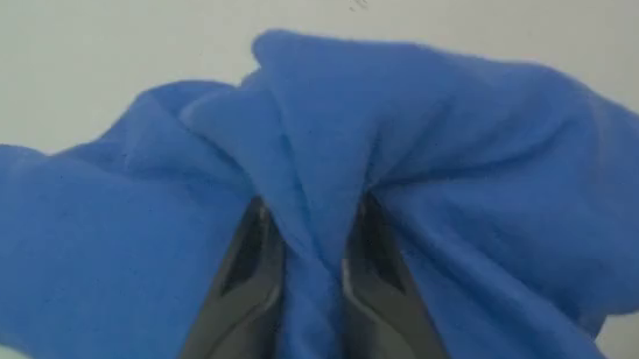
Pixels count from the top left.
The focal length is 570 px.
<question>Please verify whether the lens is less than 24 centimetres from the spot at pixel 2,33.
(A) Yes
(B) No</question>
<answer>B</answer>
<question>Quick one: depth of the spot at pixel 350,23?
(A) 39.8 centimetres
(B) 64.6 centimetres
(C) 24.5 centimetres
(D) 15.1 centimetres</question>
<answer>A</answer>
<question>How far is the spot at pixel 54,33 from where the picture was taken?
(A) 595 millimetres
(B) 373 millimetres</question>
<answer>B</answer>
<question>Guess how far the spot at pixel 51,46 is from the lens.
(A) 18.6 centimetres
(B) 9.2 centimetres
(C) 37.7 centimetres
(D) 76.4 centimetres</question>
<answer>C</answer>
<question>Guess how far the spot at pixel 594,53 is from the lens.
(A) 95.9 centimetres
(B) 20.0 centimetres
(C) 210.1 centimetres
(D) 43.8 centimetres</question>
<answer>D</answer>
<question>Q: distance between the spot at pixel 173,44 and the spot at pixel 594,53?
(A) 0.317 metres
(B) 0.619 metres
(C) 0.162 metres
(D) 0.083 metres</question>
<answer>A</answer>
